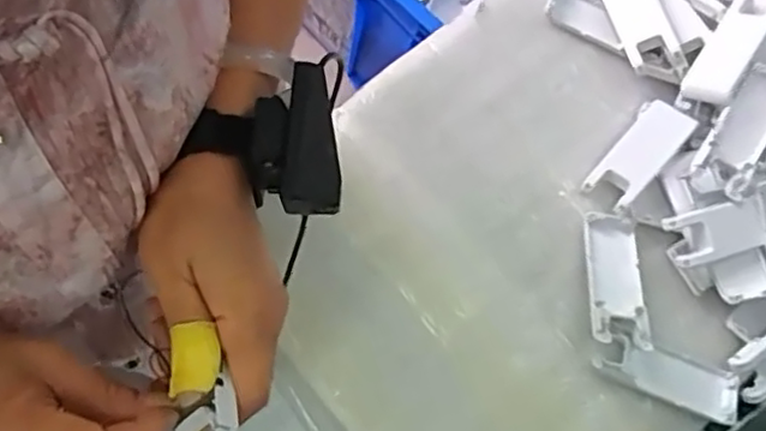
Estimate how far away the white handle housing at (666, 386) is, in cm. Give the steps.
Opposite edges: (594, 360), (738, 411)
Real span: about 11.1 cm
Span in pixels = sqrt((738 - 594)^2 + (411 - 360)^2) = 153 px
Focal length: about 720 px
Depth = focal length * real span / span in pixels = 720 * 11.1 / 153 = 52.2 cm
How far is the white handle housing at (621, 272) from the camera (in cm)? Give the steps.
Opposite edges: (598, 213), (611, 343)
Real span: about 9.9 cm
Span in pixels = sqrt((611 - 598)^2 + (343 - 213)^2) = 131 px
Depth = focal length * real span / span in pixels = 720 * 9.9 / 131 = 54.4 cm
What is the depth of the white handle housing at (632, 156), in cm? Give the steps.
Opposite edges: (691, 116), (615, 210)
Real span: about 9.7 cm
Span in pixels = sqrt((691 - 615)^2 + (210 - 116)^2) = 121 px
Depth = focal length * real span / span in pixels = 720 * 9.7 / 121 = 57.7 cm
